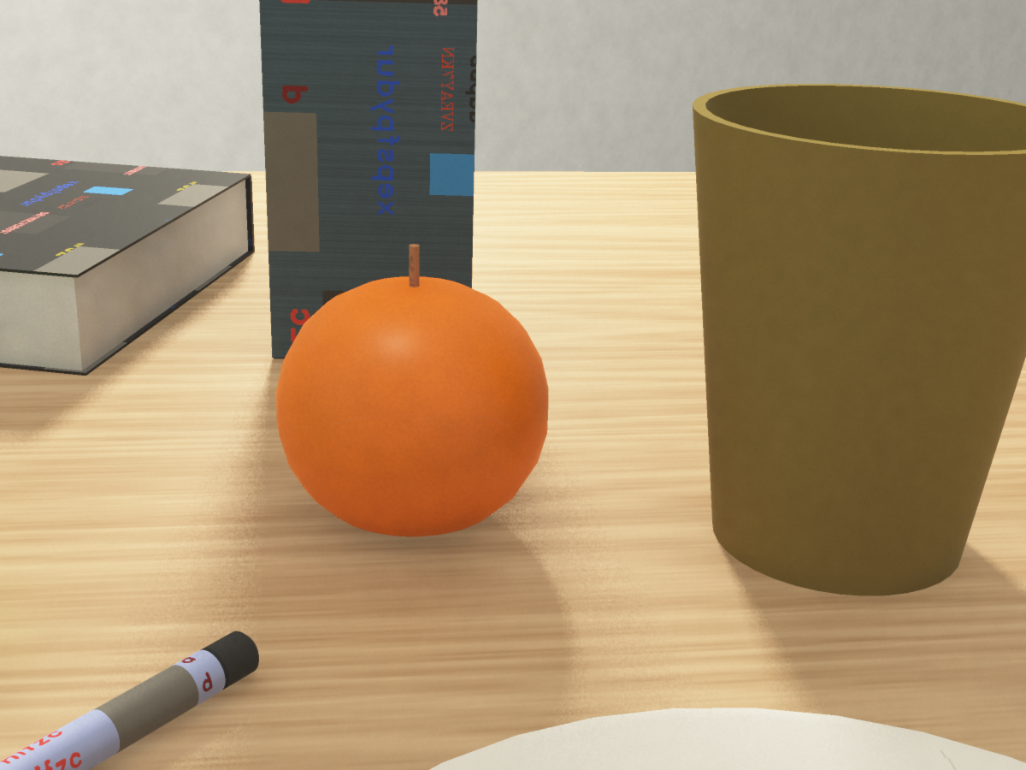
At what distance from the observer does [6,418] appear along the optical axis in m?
0.41

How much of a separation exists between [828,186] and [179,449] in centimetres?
20.3

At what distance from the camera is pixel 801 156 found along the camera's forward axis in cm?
28.3

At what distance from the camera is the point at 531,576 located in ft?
1.08

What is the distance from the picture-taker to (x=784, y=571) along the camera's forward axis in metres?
0.33

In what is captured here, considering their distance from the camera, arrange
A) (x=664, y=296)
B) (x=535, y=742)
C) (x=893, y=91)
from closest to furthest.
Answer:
(x=535, y=742)
(x=893, y=91)
(x=664, y=296)

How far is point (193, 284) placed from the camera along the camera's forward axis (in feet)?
1.73

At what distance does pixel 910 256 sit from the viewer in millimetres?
284

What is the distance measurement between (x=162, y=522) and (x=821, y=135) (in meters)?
0.20

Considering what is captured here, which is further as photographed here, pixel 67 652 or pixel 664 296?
pixel 664 296

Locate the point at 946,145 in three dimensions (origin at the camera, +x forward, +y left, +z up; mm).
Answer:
(349, -111, 61)

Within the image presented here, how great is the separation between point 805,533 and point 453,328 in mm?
95

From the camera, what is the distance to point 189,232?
51.9cm

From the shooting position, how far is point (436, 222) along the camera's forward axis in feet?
1.47

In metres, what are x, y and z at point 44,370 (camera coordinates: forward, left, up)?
(0.445, 0.153, 0.005)

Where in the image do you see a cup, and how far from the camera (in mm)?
(857,323), 293 mm

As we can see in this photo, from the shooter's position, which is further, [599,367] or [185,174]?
[185,174]

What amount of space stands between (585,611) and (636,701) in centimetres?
3.7
